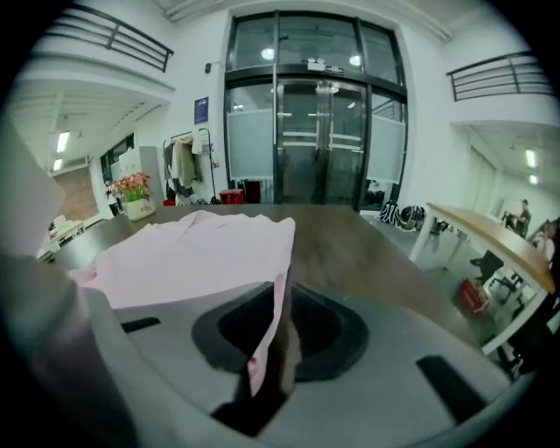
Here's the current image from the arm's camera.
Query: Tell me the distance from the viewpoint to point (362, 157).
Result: 2.06 meters
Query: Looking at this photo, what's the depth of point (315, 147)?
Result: 2.08 meters
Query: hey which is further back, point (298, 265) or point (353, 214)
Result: point (353, 214)
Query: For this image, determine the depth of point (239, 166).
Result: 2.37 meters
